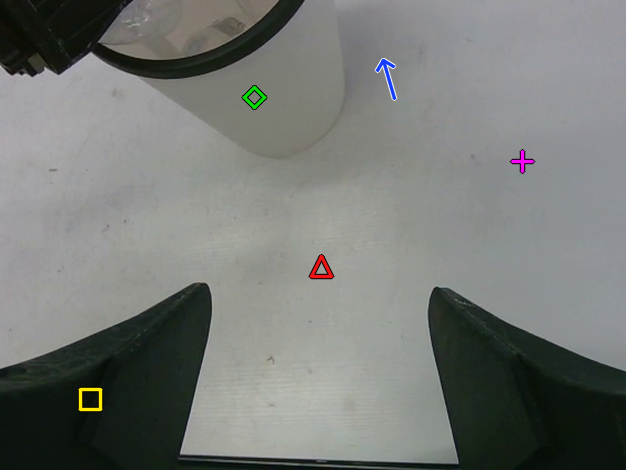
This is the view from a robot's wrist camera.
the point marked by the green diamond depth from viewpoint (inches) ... 13
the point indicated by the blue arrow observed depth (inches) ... 20
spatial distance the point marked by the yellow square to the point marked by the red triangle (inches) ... 16
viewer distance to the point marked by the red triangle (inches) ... 19
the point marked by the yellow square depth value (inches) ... 3
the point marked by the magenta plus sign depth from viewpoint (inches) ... 18
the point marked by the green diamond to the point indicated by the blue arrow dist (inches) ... 9
